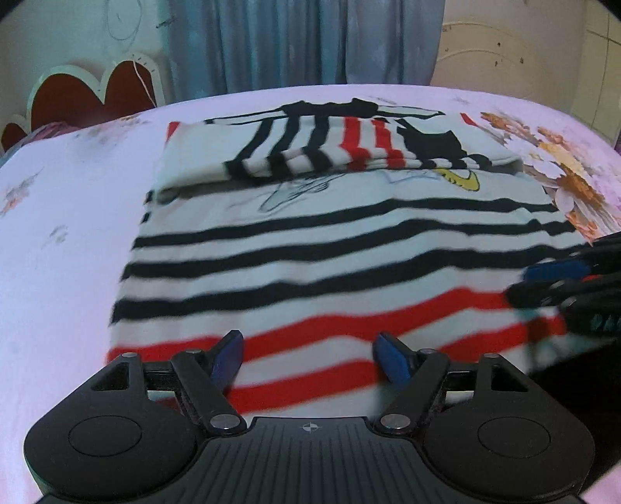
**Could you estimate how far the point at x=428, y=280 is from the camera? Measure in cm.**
The depth is 17.4 cm.

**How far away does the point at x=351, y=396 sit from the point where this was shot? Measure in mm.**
The point at x=351, y=396 sits about 129 mm away.

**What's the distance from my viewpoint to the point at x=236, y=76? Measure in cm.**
127.7 cm from the camera.

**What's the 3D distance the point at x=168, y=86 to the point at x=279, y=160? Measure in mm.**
Roughly 1552 mm.

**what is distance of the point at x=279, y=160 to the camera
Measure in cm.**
Estimated at 26.1 cm.

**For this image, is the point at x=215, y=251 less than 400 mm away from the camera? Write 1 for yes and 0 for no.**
1

